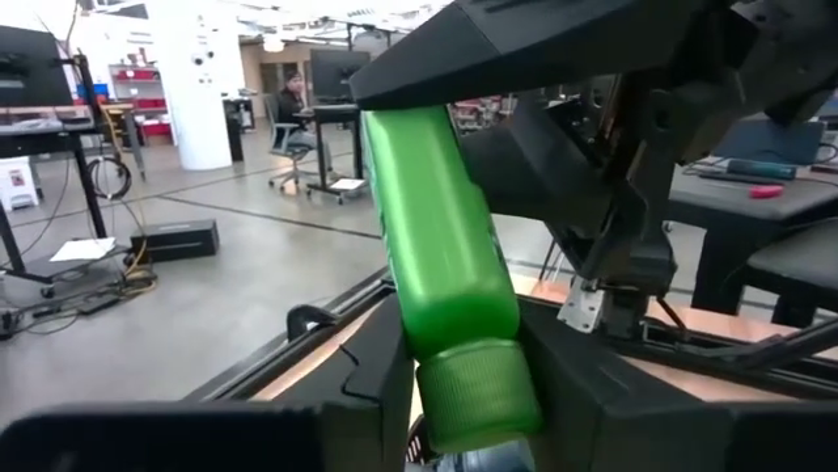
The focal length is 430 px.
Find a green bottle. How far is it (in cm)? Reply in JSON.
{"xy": [445, 295], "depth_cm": 8.2}
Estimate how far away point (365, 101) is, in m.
0.107
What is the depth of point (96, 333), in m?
2.262
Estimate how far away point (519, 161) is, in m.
0.147
